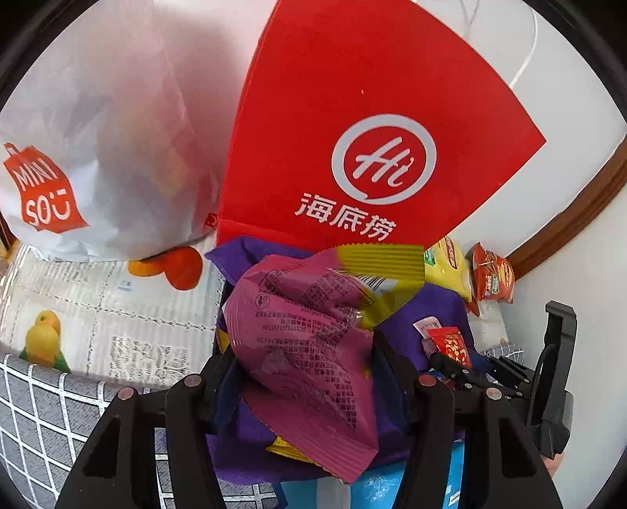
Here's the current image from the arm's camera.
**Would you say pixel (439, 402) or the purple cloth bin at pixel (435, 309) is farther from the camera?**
My answer is the purple cloth bin at pixel (435, 309).

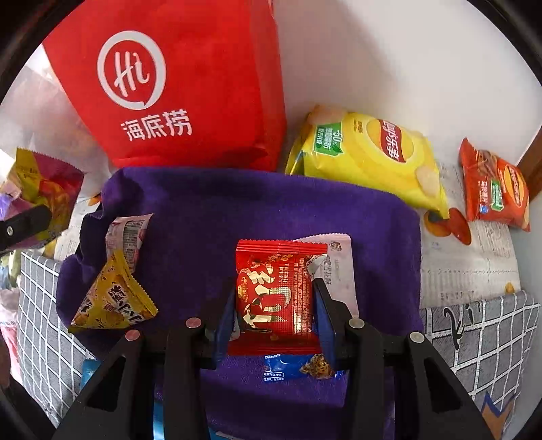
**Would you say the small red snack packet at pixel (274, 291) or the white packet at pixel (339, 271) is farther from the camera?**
My answer is the white packet.

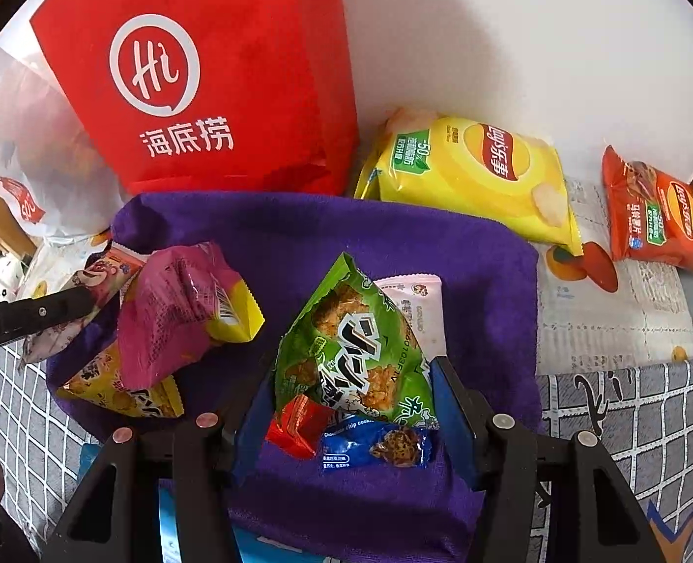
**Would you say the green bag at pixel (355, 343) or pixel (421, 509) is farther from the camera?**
My answer is pixel (421, 509).

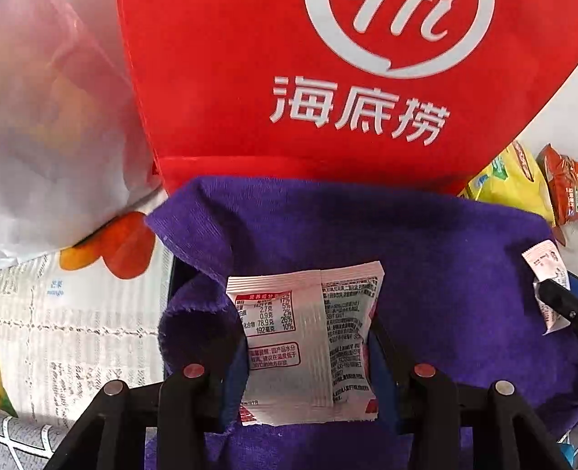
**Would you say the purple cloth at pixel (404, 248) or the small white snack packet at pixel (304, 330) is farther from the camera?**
My answer is the purple cloth.

